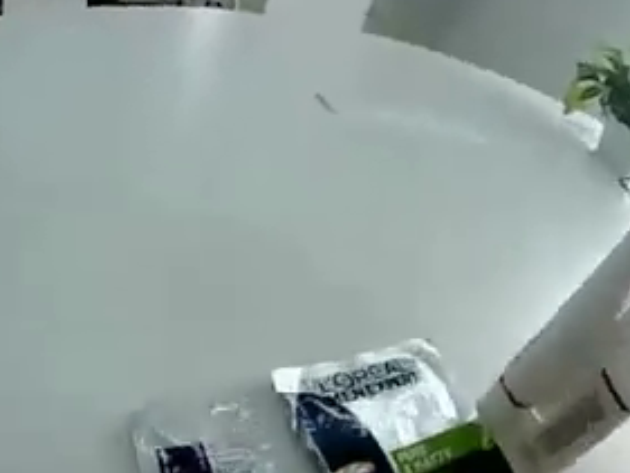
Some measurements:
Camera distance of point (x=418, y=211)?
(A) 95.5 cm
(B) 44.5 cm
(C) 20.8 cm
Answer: B
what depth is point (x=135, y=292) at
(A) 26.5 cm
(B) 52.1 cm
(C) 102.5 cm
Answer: A
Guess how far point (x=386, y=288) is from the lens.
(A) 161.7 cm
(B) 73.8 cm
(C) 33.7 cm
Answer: C
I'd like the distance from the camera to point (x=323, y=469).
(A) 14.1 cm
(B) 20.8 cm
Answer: B
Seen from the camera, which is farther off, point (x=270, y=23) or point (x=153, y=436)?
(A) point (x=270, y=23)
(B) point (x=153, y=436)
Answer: A
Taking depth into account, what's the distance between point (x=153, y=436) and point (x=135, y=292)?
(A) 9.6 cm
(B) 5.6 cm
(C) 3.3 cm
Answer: A
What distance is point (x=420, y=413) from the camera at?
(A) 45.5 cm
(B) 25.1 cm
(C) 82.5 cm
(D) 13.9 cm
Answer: B
